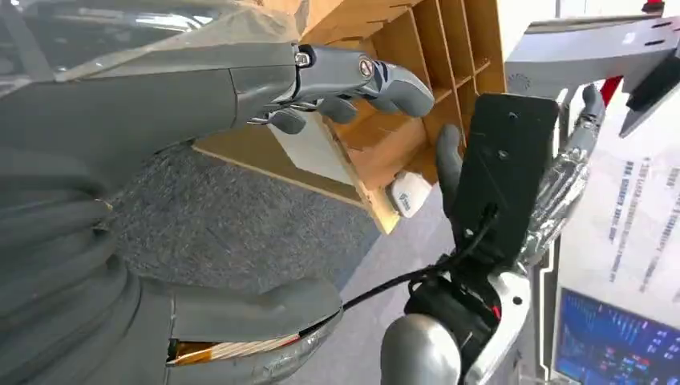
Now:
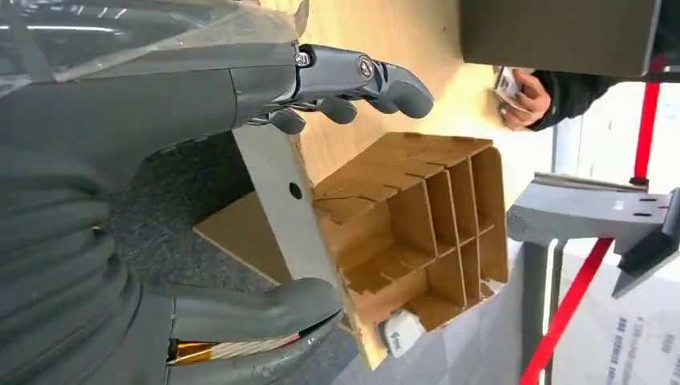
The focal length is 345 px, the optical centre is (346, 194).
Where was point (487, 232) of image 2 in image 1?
[483, 69]
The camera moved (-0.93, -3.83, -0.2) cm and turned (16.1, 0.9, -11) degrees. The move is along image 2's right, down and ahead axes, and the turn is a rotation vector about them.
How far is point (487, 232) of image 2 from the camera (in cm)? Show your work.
Match in image 1: (483, 69)
Lens distortion: small
Corrected for the turn = (483, 69) rotated by (-16.1, -0.9, 11) degrees = (482, 197)
Parallax in y = 197 - 232 = -35 px
Pixels from centre = 197 - 194 = 3 px
Depth = (focal length * move down - pixels from centre * move ahead) / parallax = (345 * (-3.83) - 3 * (-0.2)) / (-35) = (-1321.35 - (-0.6)) / (-35) = -1320.75 / (-35) = 37.7 cm
